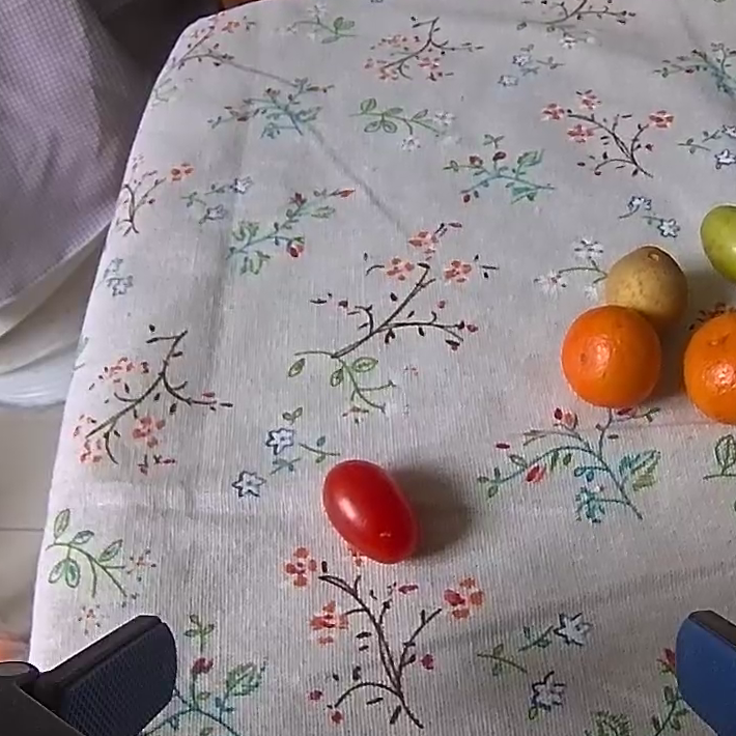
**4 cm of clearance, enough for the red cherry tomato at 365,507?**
Yes

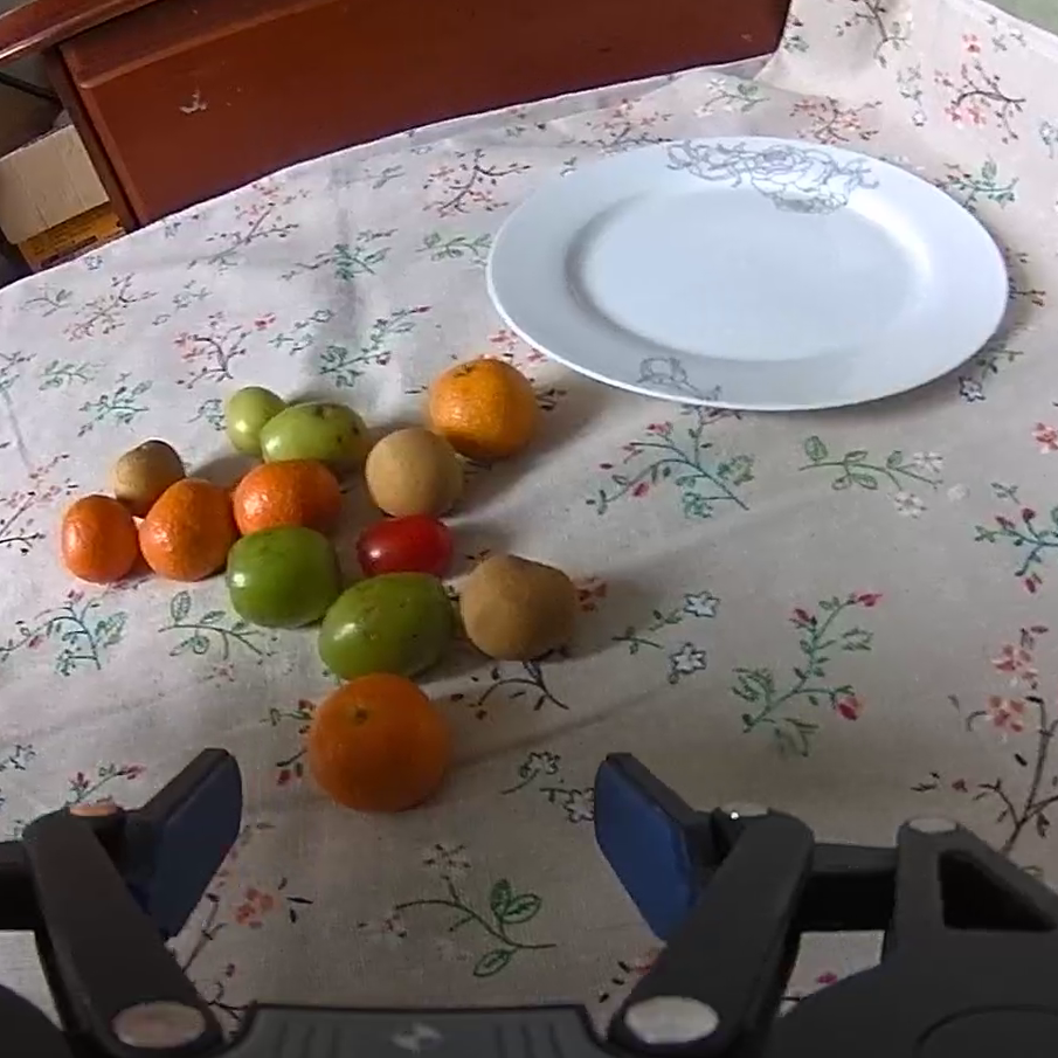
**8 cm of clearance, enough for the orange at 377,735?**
Yes

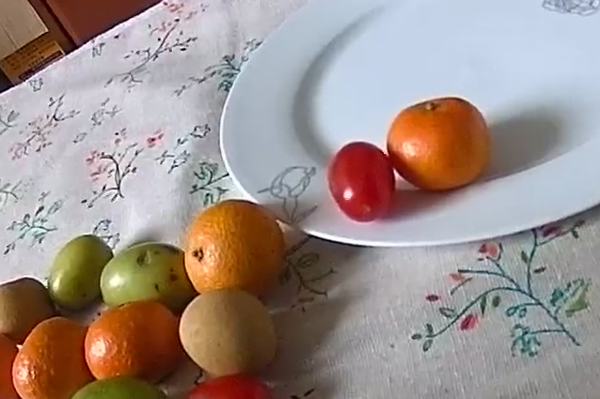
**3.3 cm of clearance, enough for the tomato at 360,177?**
Yes

